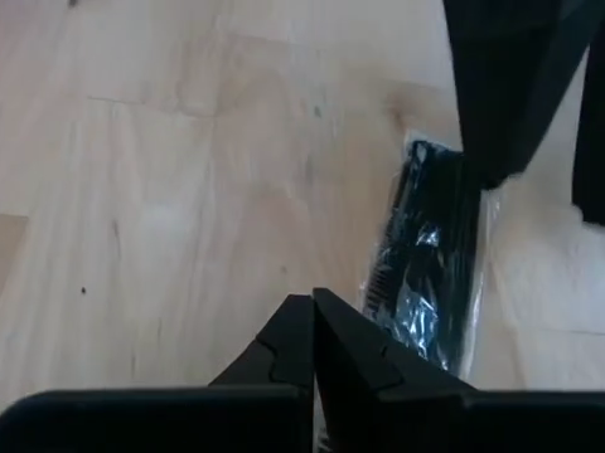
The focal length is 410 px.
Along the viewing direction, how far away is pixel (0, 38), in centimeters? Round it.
I'd estimate 13 cm.
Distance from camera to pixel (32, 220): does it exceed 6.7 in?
no
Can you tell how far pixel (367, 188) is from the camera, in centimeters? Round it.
That's 13 cm.
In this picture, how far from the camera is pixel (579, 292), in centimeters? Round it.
13 cm.
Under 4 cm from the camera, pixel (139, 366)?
no
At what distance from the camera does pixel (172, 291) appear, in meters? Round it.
Roughly 0.10 m from the viewpoint.
